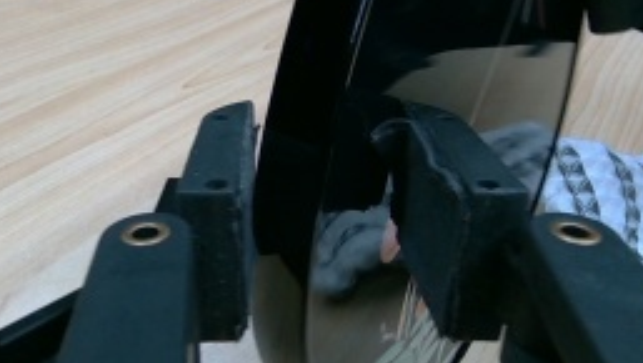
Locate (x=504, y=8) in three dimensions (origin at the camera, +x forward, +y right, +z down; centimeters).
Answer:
(13.5, 4.5, -4.3)

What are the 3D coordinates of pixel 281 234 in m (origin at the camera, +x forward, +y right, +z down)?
(0.099, -0.007, 0.010)

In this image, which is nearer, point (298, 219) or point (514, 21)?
point (298, 219)

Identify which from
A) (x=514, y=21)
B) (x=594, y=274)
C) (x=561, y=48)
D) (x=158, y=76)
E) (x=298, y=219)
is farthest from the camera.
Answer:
(x=158, y=76)

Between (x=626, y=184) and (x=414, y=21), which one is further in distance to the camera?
(x=626, y=184)

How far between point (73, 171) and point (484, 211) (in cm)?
24.4

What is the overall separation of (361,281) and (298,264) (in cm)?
1.6

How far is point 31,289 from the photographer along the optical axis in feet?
0.723

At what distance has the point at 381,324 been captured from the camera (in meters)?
0.121

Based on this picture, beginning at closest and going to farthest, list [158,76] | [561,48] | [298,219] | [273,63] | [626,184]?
1. [298,219]
2. [561,48]
3. [626,184]
4. [158,76]
5. [273,63]

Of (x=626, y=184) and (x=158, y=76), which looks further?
(x=158, y=76)

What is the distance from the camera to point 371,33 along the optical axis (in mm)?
93

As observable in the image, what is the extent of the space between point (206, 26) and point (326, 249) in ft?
1.096

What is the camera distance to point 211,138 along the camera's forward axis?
0.312ft

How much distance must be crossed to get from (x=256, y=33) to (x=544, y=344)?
14.20 inches

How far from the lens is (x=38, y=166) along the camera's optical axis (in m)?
0.269

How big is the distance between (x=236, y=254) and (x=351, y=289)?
0.111 ft

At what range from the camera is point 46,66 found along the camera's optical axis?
0.330m

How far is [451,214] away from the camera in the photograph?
0.082 m

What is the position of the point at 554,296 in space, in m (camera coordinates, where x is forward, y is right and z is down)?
(0.066, 0.027, 0.014)

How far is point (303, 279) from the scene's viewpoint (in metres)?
0.099

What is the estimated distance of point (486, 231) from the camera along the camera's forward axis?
0.262 ft

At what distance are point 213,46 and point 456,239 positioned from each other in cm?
32.8
